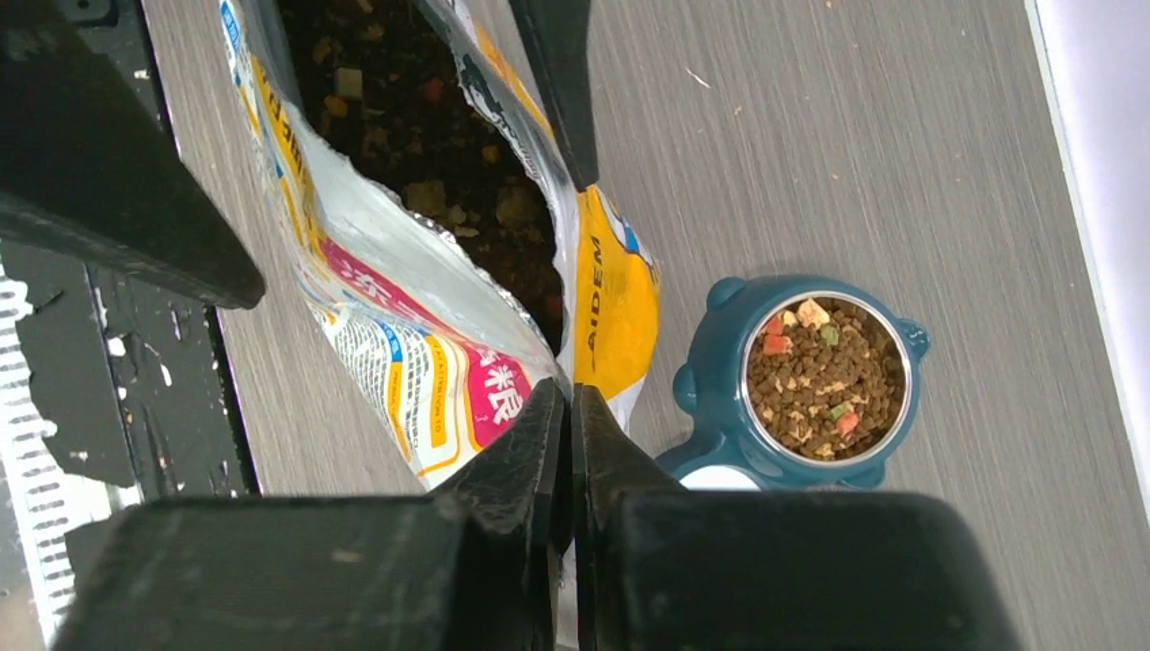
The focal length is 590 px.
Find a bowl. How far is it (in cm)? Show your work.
Position in the image: (732, 441)
Edge pixels: (684, 365), (915, 409)
Span in the image = √((915 − 684)² + (409 − 365)²) = 235 px
Real span ≈ 15.8 cm
Distance from the camera = focal length × real span ÷ span in the image = 590 × 15.8 ÷ 235 = 39.7 cm
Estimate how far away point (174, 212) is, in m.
0.125
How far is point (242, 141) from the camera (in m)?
0.389
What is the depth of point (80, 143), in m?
0.107
